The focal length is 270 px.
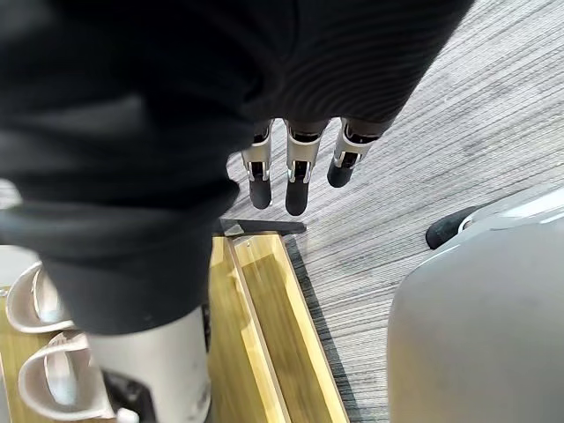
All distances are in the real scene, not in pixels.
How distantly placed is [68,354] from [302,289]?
478 millimetres

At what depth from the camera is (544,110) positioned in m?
0.42

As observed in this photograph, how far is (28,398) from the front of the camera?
27.8 cm

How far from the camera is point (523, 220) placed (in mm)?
130

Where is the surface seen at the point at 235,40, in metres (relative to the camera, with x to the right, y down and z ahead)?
(-0.007, -0.032, 0.046)

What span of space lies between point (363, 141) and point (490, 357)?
0.10 metres

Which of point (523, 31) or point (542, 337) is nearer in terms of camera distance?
point (542, 337)

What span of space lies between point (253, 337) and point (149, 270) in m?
0.41

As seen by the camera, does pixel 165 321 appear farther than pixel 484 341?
No

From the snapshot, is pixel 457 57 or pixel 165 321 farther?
pixel 457 57

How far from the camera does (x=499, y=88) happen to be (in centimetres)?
45.0

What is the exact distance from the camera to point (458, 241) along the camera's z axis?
14.7 cm

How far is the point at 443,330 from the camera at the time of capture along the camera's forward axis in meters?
0.10

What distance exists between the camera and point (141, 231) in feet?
0.16

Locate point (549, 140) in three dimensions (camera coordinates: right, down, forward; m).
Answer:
(0.447, -0.136, 0.417)

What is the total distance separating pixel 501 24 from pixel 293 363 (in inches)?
28.94

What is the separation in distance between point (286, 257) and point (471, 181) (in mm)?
385

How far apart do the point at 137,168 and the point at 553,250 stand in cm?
14.4

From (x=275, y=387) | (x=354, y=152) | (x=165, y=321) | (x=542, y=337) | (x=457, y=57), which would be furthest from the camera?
(x=457, y=57)

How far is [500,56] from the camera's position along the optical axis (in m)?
0.45

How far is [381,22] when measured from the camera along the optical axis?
0.05 m

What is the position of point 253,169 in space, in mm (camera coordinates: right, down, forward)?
(-13, -34, 166)

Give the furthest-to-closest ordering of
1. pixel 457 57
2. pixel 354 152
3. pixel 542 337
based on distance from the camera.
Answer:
pixel 457 57, pixel 354 152, pixel 542 337
